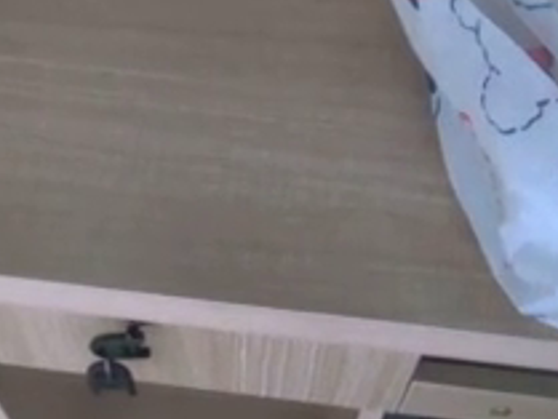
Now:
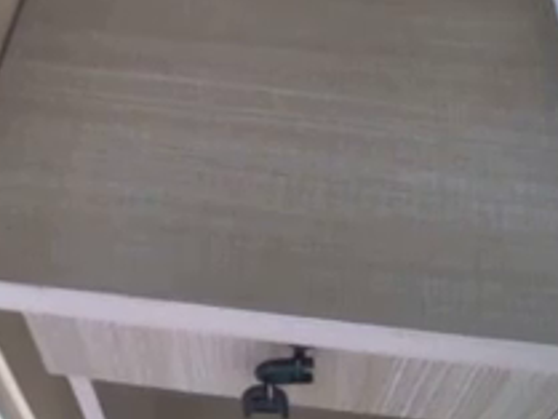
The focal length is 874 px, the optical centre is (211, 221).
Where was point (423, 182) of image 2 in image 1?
[255, 160]
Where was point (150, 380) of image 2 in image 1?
[15, 359]
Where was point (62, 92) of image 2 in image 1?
out of view
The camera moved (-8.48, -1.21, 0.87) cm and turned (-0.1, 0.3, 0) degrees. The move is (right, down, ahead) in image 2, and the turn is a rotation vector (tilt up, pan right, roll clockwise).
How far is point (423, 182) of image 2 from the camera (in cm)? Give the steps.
Match in image 1: (255, 160)
Lens distortion: small
Without the rotation = (255, 160) rotated by (0.1, -0.3, 0) degrees = (250, 158)
Shift in x = 250 - 423 = -173 px
Pixels from centre = 250 - 211 = 39 px
Depth = (focal length · move right - pixels from centre · move ahead) / shift = (874 · (-8.48) - 39 · 0.87) / (-173) = (-7411.52 - 33.93) / (-173) = -7445.45 / (-173) = 43.0 cm
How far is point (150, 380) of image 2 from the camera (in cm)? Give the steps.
Match in image 1: (15, 359)
Lens distortion: small
Without the rotation = (15, 359) rotated by (0.1, -0.3, 0) degrees = (10, 358)
Shift in x = 10 - 150 = -140 px
Pixels from centre = 10 - 211 = -201 px
Depth = (focal length · move right - pixels from centre · move ahead) / shift = (874 · (-8.48) - (-201) · 0.87) / (-140) = (-7411.52 - (-174.87)) / (-140) = -7236.65 / (-140) = 51.7 cm
